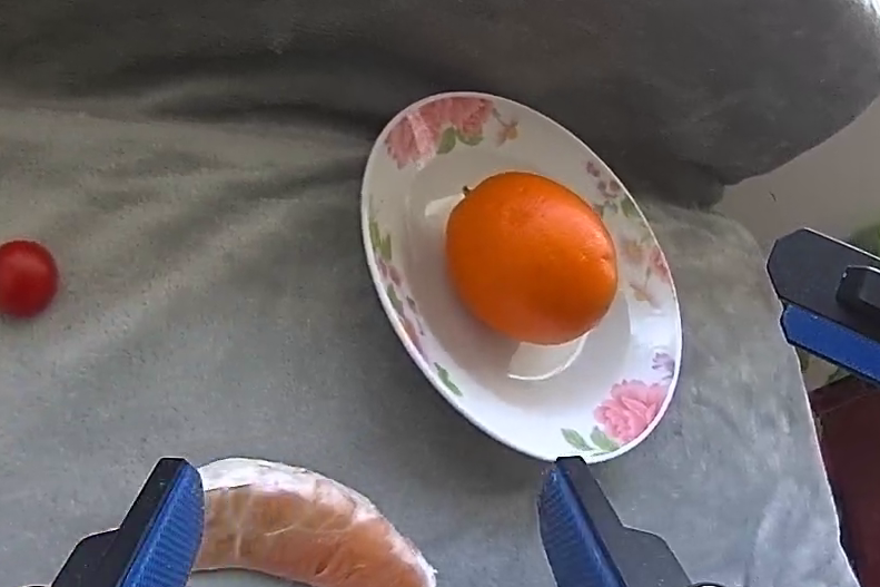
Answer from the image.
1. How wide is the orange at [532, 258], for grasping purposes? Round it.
8 centimeters
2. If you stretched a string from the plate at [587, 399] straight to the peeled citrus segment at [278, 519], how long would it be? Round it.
15 centimeters
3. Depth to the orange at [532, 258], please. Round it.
27 centimeters
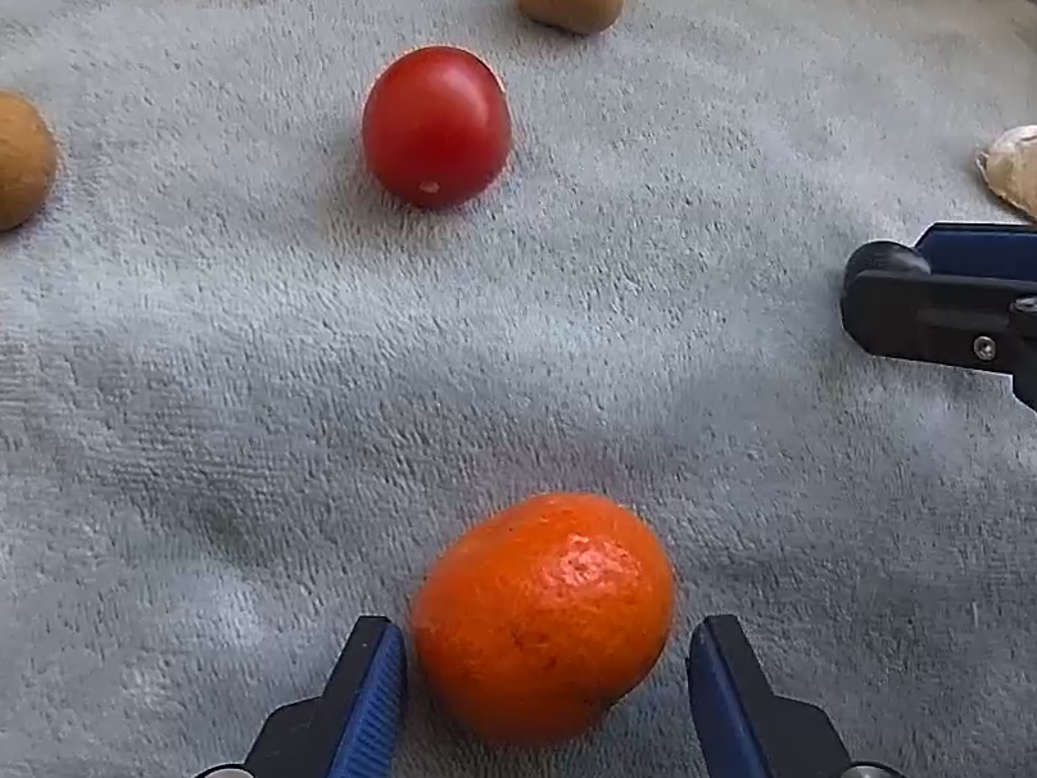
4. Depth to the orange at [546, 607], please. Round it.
10 centimeters
